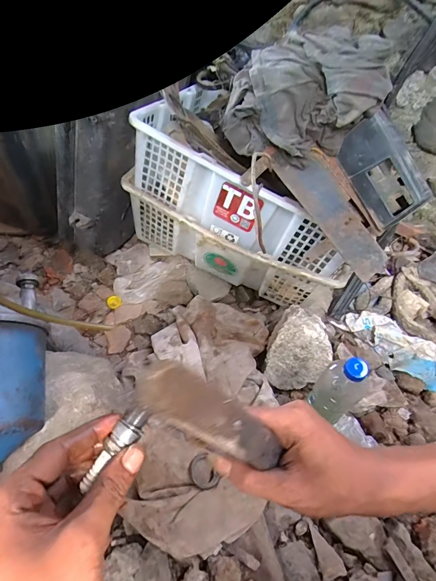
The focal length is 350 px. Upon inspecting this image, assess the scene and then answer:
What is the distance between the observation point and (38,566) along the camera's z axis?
167 mm

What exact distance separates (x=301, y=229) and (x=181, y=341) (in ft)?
0.958

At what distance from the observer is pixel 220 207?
64.0cm

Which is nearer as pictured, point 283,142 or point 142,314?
point 283,142

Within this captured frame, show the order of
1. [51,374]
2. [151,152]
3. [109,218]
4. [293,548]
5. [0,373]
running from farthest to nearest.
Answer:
[109,218] > [151,152] > [293,548] > [51,374] > [0,373]

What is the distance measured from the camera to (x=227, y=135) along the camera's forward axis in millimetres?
529

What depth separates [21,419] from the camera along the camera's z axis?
1.184 ft

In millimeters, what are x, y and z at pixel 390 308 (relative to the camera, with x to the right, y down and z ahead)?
(385, 41, 791)

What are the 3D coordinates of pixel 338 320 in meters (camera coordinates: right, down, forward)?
(0.266, 0.067, 0.780)

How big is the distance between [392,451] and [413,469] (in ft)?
0.064

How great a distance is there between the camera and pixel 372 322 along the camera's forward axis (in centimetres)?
75.3

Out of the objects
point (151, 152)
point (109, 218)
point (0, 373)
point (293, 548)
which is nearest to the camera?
point (0, 373)

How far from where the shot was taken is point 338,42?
0.474 meters

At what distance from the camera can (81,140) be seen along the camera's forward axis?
1.974ft

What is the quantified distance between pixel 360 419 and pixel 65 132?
73.5cm

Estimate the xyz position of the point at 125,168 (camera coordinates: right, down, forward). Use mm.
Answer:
(-171, -225, 655)

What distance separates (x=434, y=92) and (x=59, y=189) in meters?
0.788

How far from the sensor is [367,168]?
542 mm

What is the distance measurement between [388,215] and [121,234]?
21.47 inches

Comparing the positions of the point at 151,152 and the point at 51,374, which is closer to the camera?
the point at 51,374

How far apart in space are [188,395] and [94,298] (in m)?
0.678

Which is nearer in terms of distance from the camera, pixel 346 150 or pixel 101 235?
pixel 346 150

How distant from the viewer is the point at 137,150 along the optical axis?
24.63 inches
